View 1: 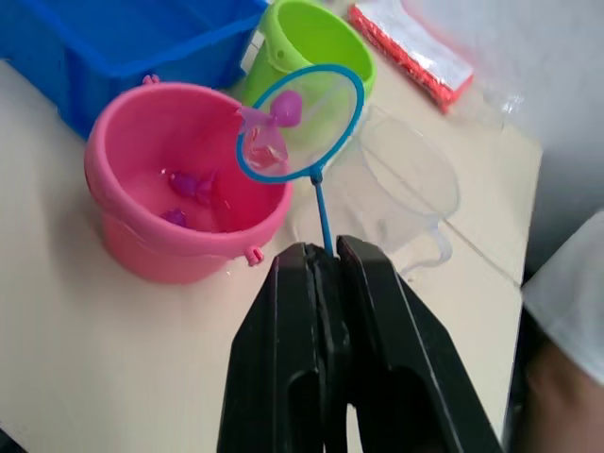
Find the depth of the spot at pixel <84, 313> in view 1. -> 0.220 m.
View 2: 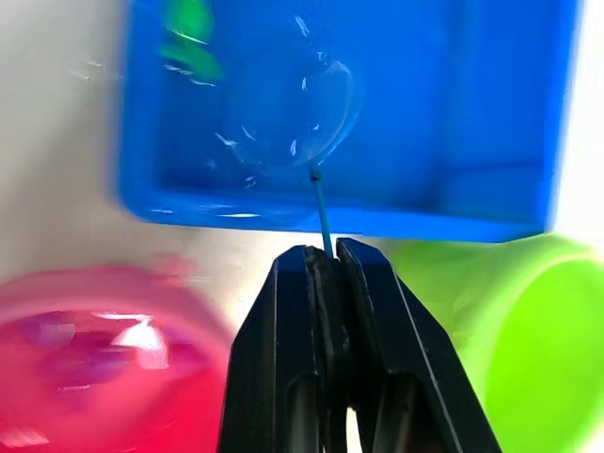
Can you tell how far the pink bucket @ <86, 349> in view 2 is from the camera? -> 0.166 m.
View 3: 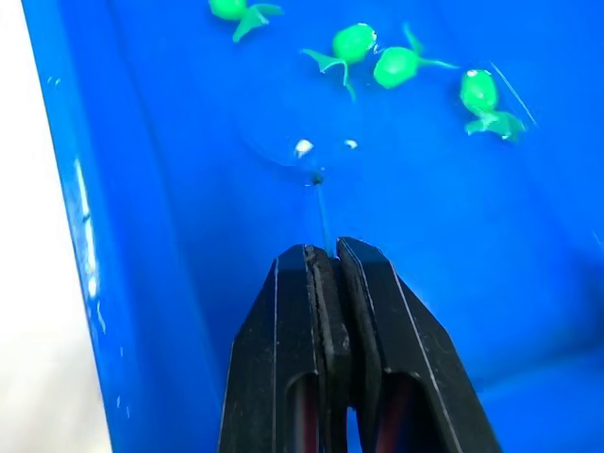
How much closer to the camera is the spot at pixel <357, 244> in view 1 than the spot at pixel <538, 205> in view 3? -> 0.083 m.
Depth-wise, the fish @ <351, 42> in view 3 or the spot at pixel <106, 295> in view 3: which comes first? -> The spot at pixel <106, 295> in view 3.
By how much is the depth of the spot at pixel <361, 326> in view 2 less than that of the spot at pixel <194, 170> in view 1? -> 0.203 m.
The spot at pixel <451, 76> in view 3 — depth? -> 0.178 m.
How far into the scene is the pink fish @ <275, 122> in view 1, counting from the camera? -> 0.211 m.
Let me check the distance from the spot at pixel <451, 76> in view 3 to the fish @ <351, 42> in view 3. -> 0.051 m.
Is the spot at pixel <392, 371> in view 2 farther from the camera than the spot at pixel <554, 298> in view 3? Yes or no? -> No.
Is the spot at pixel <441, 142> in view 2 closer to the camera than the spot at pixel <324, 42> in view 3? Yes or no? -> No.
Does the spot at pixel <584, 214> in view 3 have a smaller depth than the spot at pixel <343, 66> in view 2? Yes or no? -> Yes.
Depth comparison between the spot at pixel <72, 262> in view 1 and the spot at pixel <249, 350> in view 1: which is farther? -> The spot at pixel <72, 262> in view 1.
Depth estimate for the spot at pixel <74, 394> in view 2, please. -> 0.167 m.
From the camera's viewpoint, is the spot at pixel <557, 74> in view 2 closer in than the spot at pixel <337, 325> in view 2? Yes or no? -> No.
